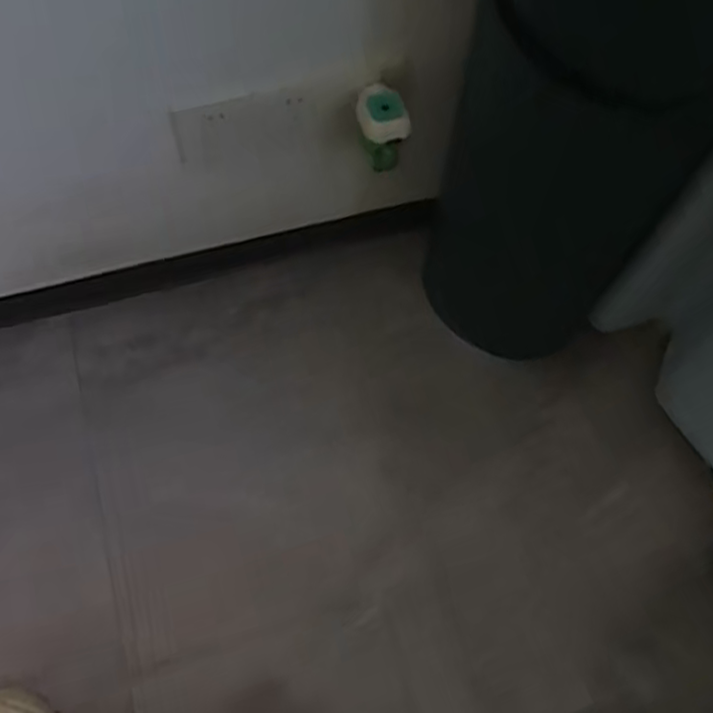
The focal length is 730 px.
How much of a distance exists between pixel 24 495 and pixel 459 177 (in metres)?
0.65

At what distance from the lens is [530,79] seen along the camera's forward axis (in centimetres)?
79.5

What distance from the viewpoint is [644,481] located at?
2.998ft

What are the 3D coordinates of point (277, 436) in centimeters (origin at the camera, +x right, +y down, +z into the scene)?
(-9.7, 9.9, 89.5)

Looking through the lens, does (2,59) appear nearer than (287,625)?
Yes

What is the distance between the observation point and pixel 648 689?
2.634ft

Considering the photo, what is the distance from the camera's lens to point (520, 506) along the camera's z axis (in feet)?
2.96

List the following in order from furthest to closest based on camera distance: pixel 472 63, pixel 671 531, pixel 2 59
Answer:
pixel 671 531 → pixel 472 63 → pixel 2 59

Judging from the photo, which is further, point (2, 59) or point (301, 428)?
point (301, 428)

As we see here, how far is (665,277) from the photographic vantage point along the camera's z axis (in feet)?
2.81

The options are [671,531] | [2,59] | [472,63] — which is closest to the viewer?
[2,59]

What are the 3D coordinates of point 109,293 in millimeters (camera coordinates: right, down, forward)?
(-314, -80, 926)

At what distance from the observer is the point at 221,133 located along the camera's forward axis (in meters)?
0.75

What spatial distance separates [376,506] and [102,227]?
464 mm

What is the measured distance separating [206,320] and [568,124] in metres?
0.50

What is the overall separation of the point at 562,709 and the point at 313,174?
2.299ft

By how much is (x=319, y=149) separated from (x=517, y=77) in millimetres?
253

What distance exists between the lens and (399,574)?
2.827 ft

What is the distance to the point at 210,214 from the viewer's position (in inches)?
34.53

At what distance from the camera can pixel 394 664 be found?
83.4 centimetres

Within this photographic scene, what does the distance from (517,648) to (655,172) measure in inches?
22.47

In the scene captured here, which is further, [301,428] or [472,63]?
[301,428]

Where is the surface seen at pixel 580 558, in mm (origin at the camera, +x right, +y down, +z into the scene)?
(268, 242, 871)
